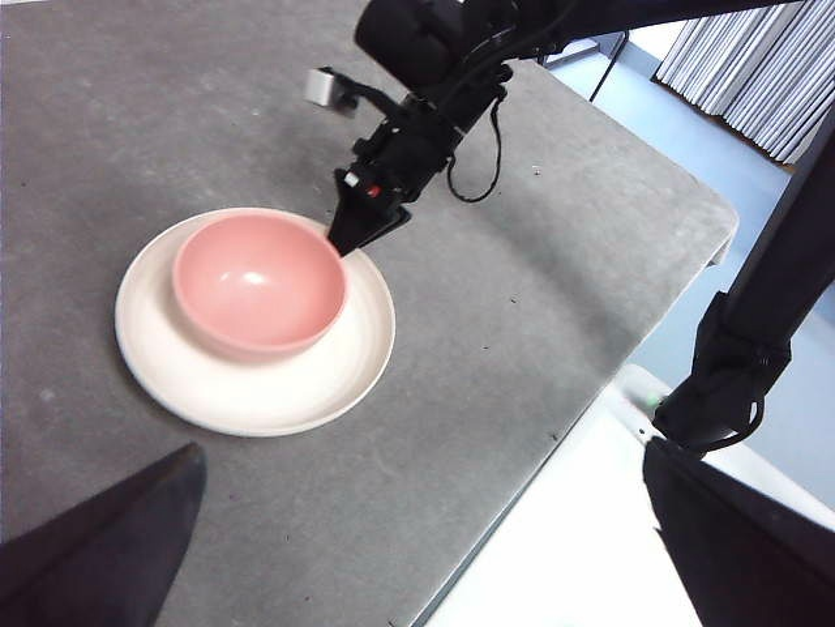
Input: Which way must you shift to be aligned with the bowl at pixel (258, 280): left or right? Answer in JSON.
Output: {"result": "left"}
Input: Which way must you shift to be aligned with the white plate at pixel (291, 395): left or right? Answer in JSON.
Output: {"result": "left"}
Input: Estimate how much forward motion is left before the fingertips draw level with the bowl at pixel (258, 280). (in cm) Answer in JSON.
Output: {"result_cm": 39.0}
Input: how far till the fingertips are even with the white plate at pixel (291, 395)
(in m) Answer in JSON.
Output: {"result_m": 0.317}
